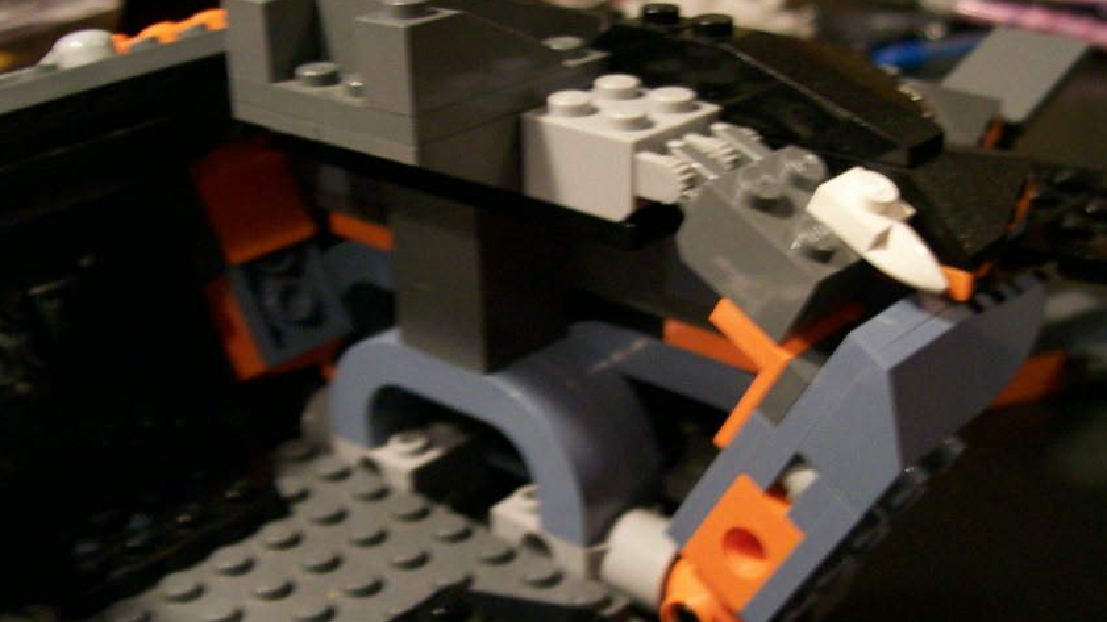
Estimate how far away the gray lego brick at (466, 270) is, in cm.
18.3
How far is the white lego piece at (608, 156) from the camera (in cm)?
15.7
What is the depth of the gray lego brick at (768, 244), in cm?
15.0
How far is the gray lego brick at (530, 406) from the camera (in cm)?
19.3
